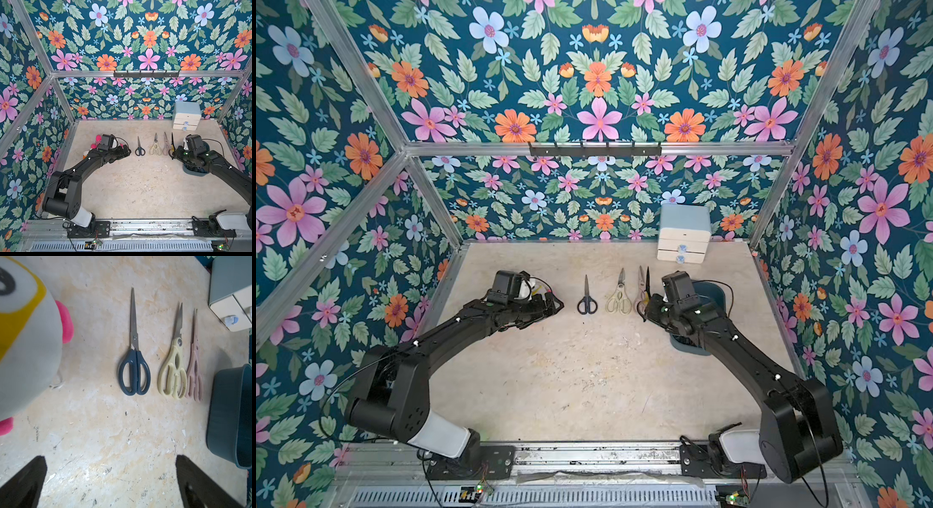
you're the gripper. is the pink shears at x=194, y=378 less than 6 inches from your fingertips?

nope

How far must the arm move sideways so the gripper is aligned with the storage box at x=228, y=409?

right: 11.0 inches

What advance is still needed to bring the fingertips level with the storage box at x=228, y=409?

about 8.5 inches

